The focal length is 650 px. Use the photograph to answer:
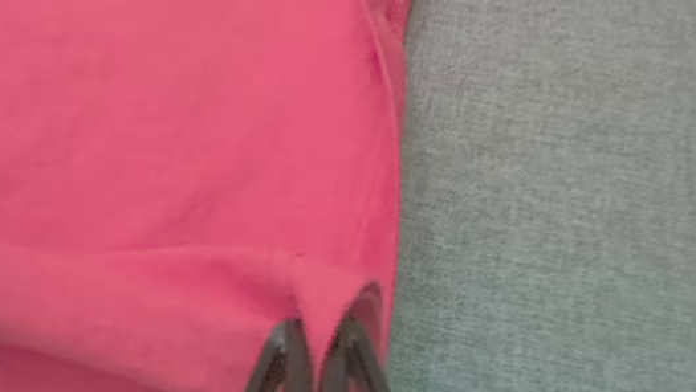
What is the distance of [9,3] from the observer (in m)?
0.190

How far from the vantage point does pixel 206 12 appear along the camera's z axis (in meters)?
0.187

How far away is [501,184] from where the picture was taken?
16.6cm

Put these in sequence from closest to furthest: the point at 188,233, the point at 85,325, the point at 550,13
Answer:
the point at 85,325
the point at 188,233
the point at 550,13

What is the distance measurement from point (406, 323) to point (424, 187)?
0.118 feet

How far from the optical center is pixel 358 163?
161 mm

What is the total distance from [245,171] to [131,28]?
5.8cm

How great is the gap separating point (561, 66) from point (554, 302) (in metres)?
0.069

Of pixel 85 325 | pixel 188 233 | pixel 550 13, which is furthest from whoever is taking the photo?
pixel 550 13

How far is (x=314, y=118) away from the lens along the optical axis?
16.8 cm

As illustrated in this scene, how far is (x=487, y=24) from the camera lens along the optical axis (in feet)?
0.632

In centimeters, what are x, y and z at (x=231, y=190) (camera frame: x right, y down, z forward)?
(-2.8, -0.1, 15.9)

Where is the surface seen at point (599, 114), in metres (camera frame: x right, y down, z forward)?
(0.065, -0.021, 0.178)

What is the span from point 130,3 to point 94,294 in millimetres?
103

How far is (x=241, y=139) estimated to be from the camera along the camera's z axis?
0.166 metres

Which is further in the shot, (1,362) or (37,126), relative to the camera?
(37,126)

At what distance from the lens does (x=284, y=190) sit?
0.158m

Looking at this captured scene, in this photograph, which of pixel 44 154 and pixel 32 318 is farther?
pixel 44 154

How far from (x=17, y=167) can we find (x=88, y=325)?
6.5 cm

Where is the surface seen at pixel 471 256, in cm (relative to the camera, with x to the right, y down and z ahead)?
(2.9, 1.5, 15.7)

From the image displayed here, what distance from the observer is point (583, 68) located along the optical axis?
185 millimetres

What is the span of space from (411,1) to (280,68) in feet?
0.151
